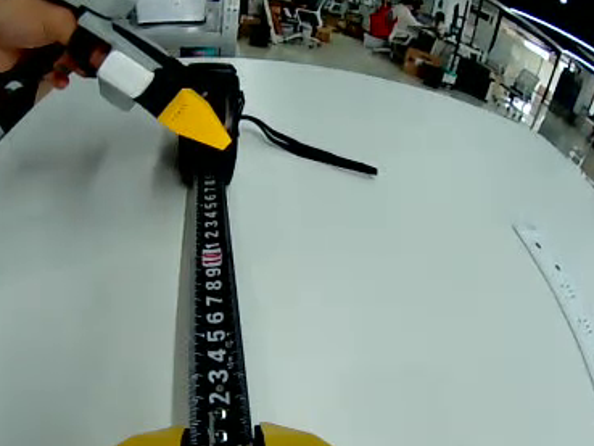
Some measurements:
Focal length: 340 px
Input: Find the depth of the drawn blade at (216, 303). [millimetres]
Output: around 146 millimetres
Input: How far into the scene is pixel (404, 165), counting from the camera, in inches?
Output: around 13.9 inches
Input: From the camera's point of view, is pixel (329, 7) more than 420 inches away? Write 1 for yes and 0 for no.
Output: 0
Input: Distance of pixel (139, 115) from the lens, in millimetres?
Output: around 341 millimetres
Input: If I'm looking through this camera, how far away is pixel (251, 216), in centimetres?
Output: around 24.0 centimetres
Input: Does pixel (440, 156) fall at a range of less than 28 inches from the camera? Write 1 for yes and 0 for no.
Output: 1
